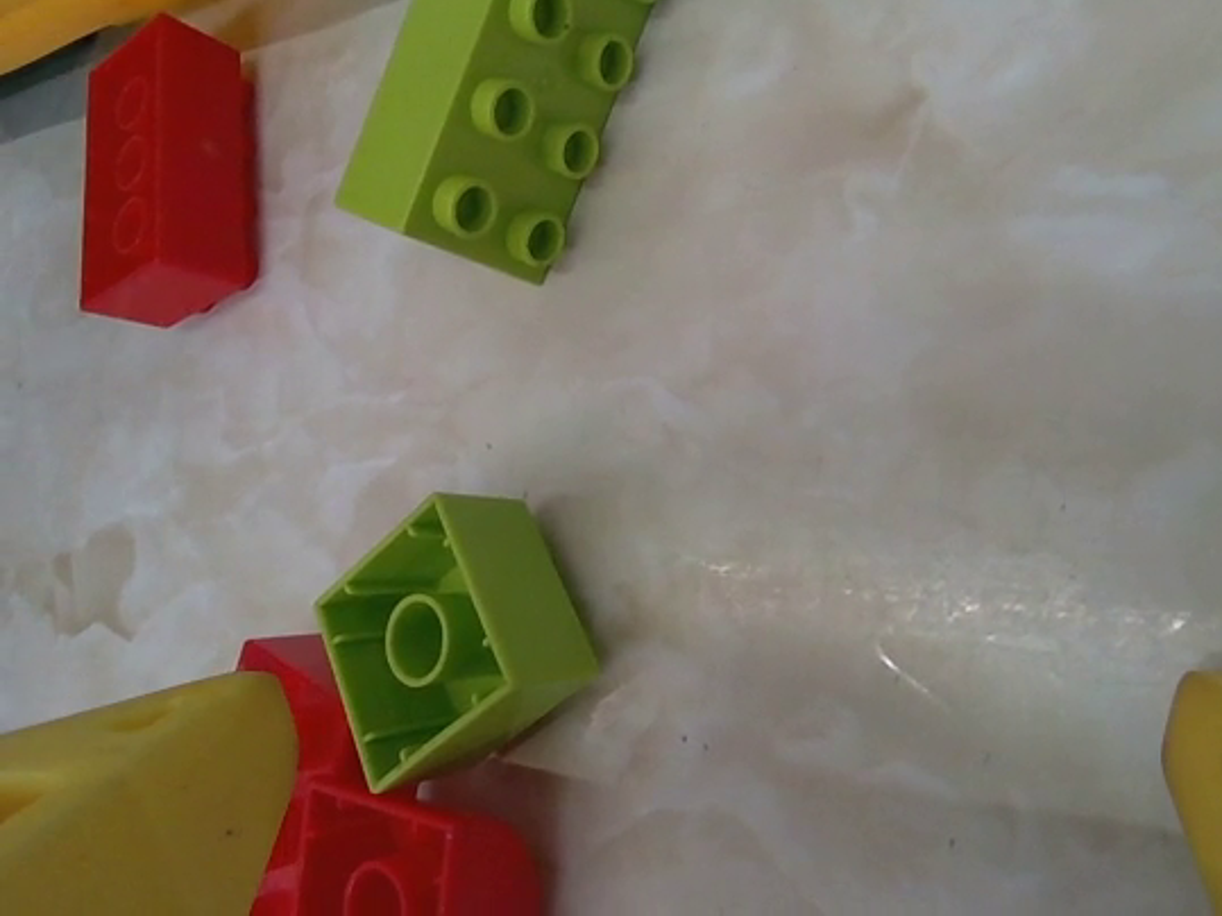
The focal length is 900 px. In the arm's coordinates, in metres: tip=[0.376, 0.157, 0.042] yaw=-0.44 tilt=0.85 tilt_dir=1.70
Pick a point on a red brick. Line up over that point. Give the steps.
Red brick: at (166, 168)
Spot straight below the gripper: (850, 691)
Offset right in the picture ≈ -0.143 m
Offset up in the picture ≈ 0.102 m
Picture right, in the arm's axes = (cos(yaw), sin(yaw)) = (cos(-0.44), sin(-0.44)) = (0.905, -0.426)
Picture up, in the arm's axes = (-sin(yaw), cos(yaw)) = (0.426, 0.905)
Move = offset right · picture right + offset up · picture up = -0.143 · (0.905, -0.426) + 0.102 · (0.426, 0.905) = (-0.086, 0.153) m
Target = tip + move = (0.376, 0.157) + (-0.086, 0.153) = (0.290, 0.310) m
Distance to move = √((-0.086)² + 0.153²) = 0.176 m
Already lined up (within 0.02 m)? 0.176 ≥ 0.02, so no
